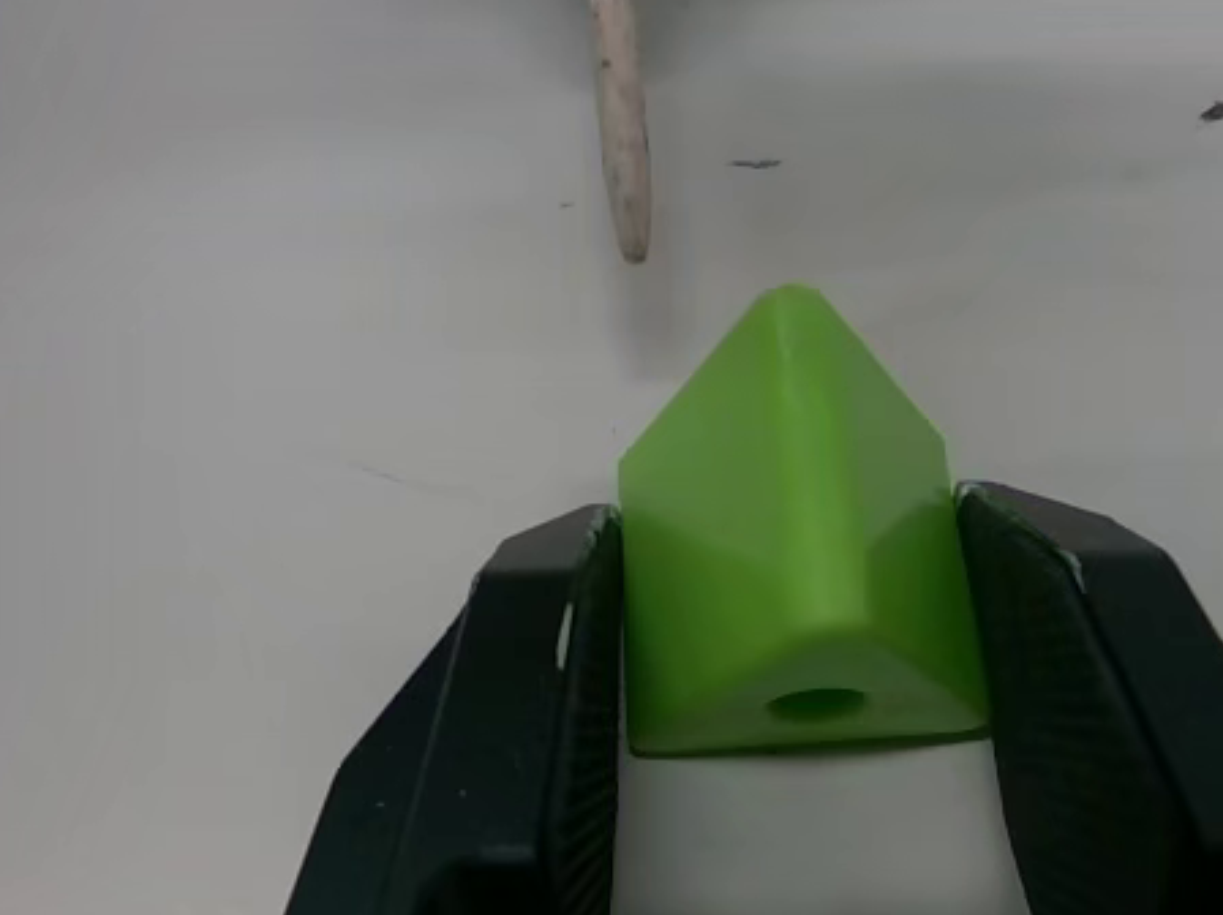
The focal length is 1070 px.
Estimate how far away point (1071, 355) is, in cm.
11.0
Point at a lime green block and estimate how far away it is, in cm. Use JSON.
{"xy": [791, 537], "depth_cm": 7.8}
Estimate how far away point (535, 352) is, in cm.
11.1
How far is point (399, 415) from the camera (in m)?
0.108
